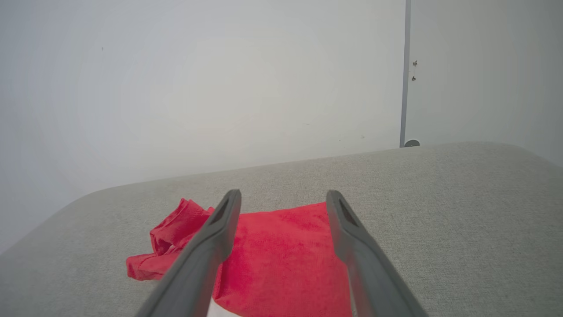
Do you have the garment in sight?
Yes
How far is pixel column 149, row 282 located from pixel column 84, row 28? In metres, please. Roughly is fine.
About 0.70 metres
From the viewpoint of this shot, is pixel column 311, row 200 under 0.2 metres away?
No
